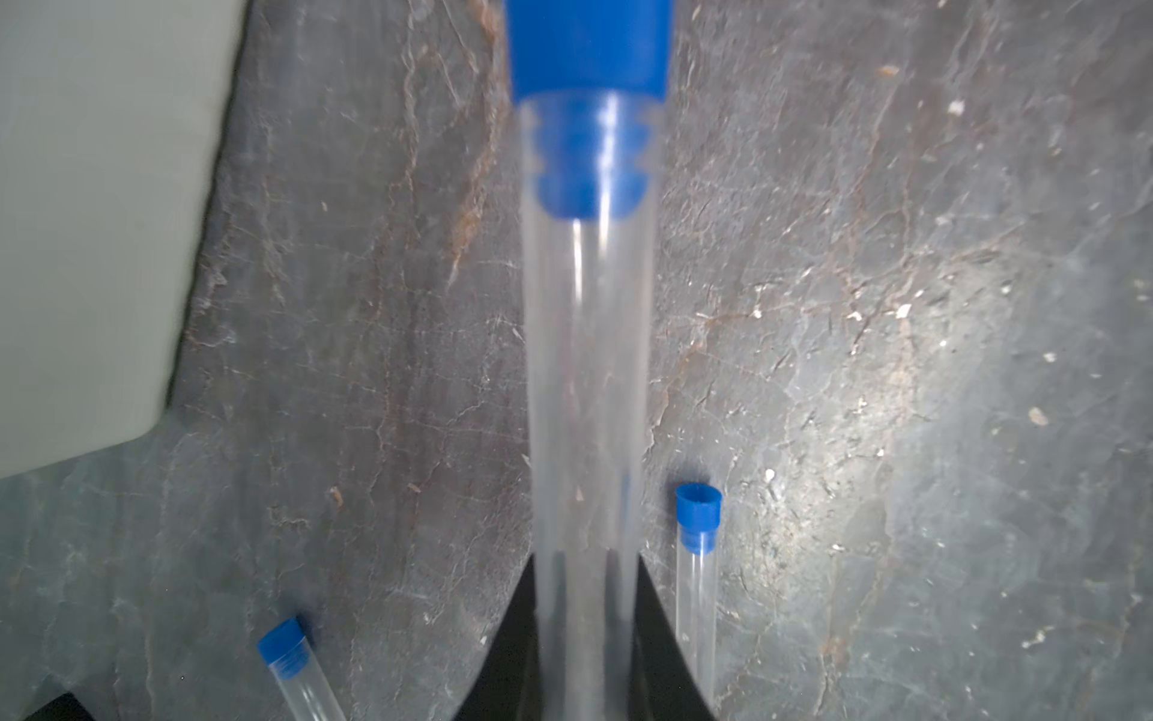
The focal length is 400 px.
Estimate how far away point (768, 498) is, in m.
0.15
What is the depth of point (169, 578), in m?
0.20
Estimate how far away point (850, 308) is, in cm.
14.4
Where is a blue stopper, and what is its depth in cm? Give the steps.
Position in the image: (282, 647)
Opposite edges: (273, 629), (300, 670)
Size in pixels = √((300 - 273)² + (670 - 629)²) = 49 px
Real size ≈ 2.1 cm
Distance from the camera = focal length × real size / size in pixels = 400 × 2.1 / 49 = 17.1 cm
